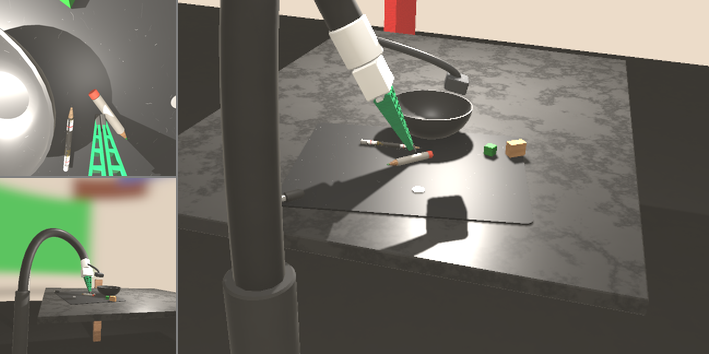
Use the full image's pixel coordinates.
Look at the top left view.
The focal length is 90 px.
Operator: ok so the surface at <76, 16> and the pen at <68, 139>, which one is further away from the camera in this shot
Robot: the pen at <68, 139>
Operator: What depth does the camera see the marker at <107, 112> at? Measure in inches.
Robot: 5.1in
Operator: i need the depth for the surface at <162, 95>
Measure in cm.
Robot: 14.3cm
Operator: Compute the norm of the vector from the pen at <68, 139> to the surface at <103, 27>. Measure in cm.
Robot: 16.3cm
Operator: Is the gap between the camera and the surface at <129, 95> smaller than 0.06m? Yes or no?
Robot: no
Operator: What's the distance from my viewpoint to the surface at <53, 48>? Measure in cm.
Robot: 12.1cm
